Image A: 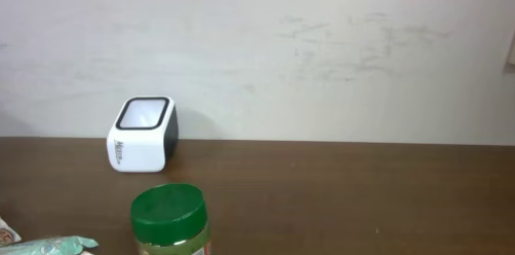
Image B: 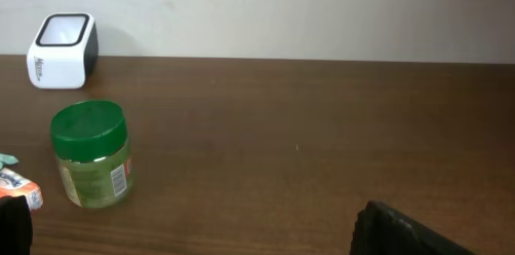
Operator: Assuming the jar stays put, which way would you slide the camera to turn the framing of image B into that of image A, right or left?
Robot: left
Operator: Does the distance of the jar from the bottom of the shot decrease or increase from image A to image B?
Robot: increase
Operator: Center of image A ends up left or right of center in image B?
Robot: left
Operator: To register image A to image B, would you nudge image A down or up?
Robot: up
